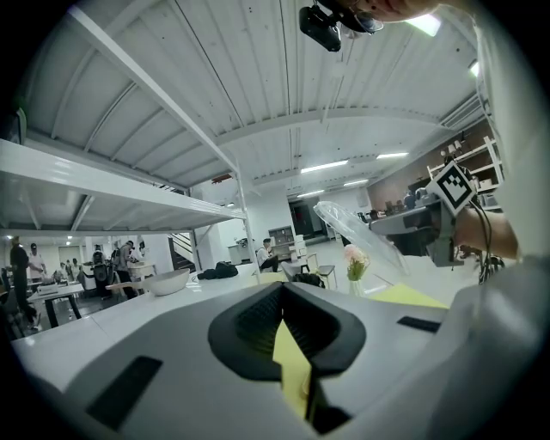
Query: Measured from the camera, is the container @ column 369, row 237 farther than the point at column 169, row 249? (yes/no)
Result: No
